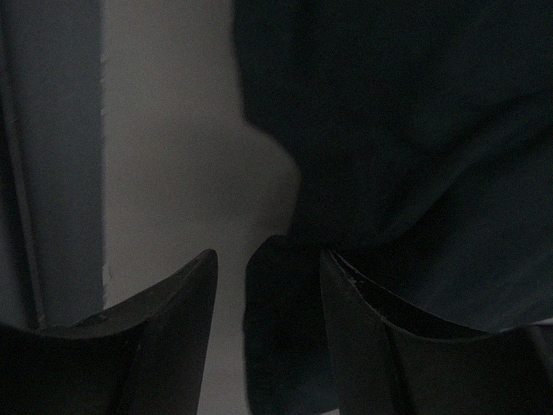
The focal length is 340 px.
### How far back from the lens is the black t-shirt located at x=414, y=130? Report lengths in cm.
approx. 13 cm

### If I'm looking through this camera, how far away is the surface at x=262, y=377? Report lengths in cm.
approx. 17 cm

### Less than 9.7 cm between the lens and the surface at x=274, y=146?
no

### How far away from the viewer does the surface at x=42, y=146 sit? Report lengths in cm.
approx. 14 cm

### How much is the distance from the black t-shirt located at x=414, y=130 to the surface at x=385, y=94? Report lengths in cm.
approx. 2 cm

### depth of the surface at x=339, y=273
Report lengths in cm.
approx. 11 cm

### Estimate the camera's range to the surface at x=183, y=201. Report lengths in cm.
approx. 16 cm

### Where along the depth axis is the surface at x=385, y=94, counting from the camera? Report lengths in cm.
approx. 13 cm

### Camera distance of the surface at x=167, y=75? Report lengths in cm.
approx. 13 cm

